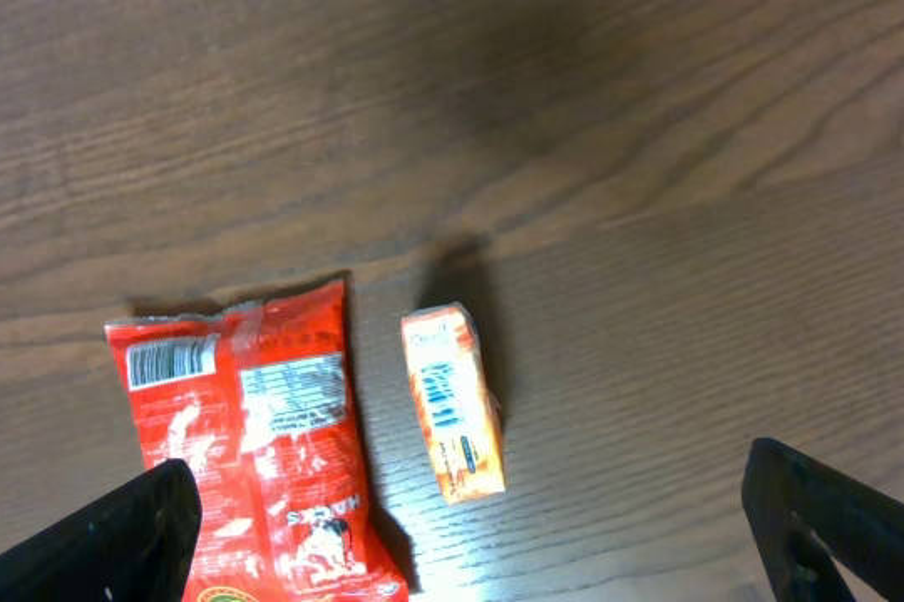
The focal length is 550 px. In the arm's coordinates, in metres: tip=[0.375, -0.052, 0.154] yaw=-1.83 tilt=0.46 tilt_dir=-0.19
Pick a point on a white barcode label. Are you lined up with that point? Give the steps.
White barcode label: at (169, 360)
Spot straight below the gripper: (468, 399)
Offset right in the picture ≈ -0.130 m
Offset up in the picture ≈ 0.012 m
Picture right, in the arm's axes = (cos(yaw), sin(yaw)) = (cos(-1.83), sin(-1.83)) = (-0.256, -0.967)
Picture up, in the arm's axes = (-sin(yaw), cos(yaw)) = (0.967, -0.256)
Move = offset right × picture right + offset up × picture up = -0.130 × (-0.256, -0.967) + 0.012 × (0.967, -0.256) = (0.045, 0.123) m
New position = tip + move = (0.375, -0.052) + (0.045, 0.123) = (0.420, 0.071) m
Length of the move = √(0.045² + 0.123²) = 0.131 m
Lined up (within 0.02 m)? 0.131 ≥ 0.02, so no
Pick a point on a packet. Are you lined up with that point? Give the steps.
Packet: at (449, 390)
Spot straight below the gripper: (468, 399)
Offset right in the picture ≈ -0.007 m
Offset up in the picture ≈ 0.003 m
Picture right, in the arm's axes = (cos(yaw), sin(yaw)) = (cos(-1.83), sin(-1.83)) = (-0.256, -0.967)
Picture up, in the arm's axes = (-sin(yaw), cos(yaw)) = (0.967, -0.256)
Move = offset right × picture right + offset up × picture up = -0.007 × (-0.256, -0.967) + 0.003 × (0.967, -0.256) = (0.005, 0.006) m
New position = tip + move = (0.375, -0.052) + (0.005, 0.006) = (0.380, -0.046) m
Length of the move = √(0.005² + 0.006²) = 0.008 m
Lined up (within 0.02 m)? 0.008 < 0.02, so yes
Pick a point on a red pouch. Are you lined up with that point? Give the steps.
Red pouch: at (233, 375)
Spot straight below the gripper: (468, 399)
Offset right in the picture ≈ -0.101 m
Offset up in the picture ≈ 0.006 m
Picture right, in the arm's axes = (cos(yaw), sin(yaw)) = (cos(-1.83), sin(-1.83)) = (-0.256, -0.967)
Picture up, in the arm's axes = (-sin(yaw), cos(yaw)) = (0.967, -0.256)
Move = offset right × picture right + offset up × picture up = -0.101 × (-0.256, -0.967) + 0.006 × (0.967, -0.256) = (0.032, 0.096) m
New position = tip + move = (0.375, -0.052) + (0.032, 0.096) = (0.407, 0.044) m
Length of the move = √(0.032² + 0.096²) = 0.101 m
Lined up (within 0.02 m)? 0.101 ≥ 0.02, so no
